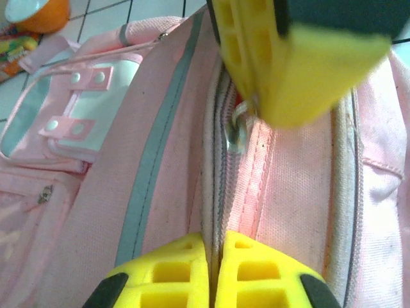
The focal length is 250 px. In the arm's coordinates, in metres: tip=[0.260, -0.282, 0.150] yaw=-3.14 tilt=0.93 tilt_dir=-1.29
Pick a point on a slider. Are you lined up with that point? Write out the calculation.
Slider: at (237, 131)
Going straight down, the gripper lands at: (234, 253)
Error right in the picture ≈ 0.016 m
Error up in the picture ≈ 0.040 m
Picture right, in the arm's axes = (cos(yaw), sin(yaw)) = (cos(-3.14), sin(-3.14)) = (-1.000, -0.002)
Picture up, in the arm's axes = (-sin(yaw), cos(yaw)) = (0.002, -1.000)
Move = error right × picture right + error up × picture up = 0.016 × (-1.000, -0.002) + 0.040 × (0.002, -1.000) = (-0.016, -0.040) m
Goal = tip + move = (0.260, -0.282) + (-0.016, -0.040) = (0.244, -0.322) m
Length of the move = √((-0.016)² + (-0.040)²) = 0.043 m
Lined up (within 0.02 m)? 0.043 ≥ 0.02, so no
